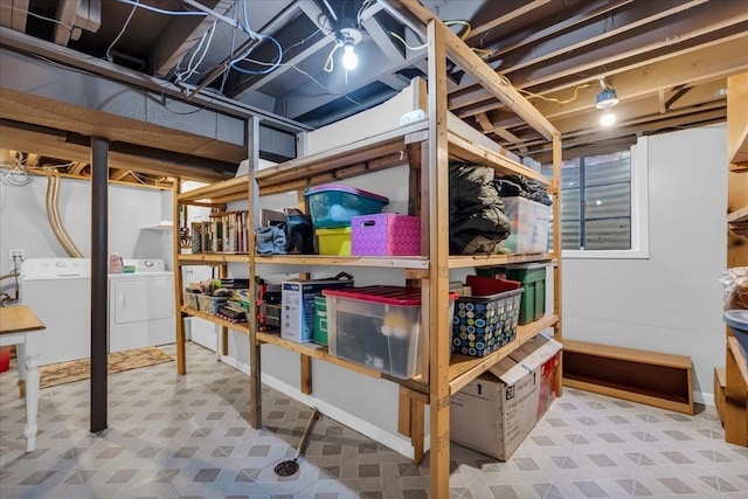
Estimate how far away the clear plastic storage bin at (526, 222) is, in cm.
205.3
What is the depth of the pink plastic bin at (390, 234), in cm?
156.5
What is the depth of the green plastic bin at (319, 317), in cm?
192.1
